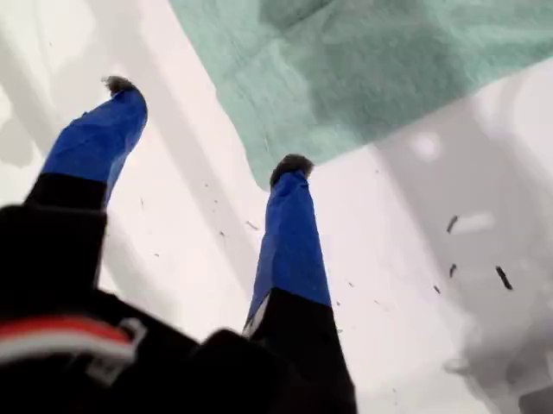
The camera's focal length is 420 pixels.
Operator: Work out whether the spot at (537, 378) or the spot at (500, 163) is the more distant one. Use a full sentence.
Robot: Ranking the spot at (537, 378) and the spot at (500, 163) by depth, the farther comes out as the spot at (537, 378).
Operator: please estimate depth for the cloth seen at (390, 69)
Use a full sentence.
Robot: The camera sees the cloth seen at (390, 69) at a depth of 8.5 in.
Operator: If I'm looking through this camera, how far away is the spot at (504, 109)? Use a full sentence.
Robot: The camera is separated from the spot at (504, 109) by 7.7 in.
Operator: Distance between the spot at (504, 109) and the cloth seen at (390, 69) please
Use a full sentence.
Robot: As the crow flies, the spot at (504, 109) to the cloth seen at (390, 69) is 2.2 in.
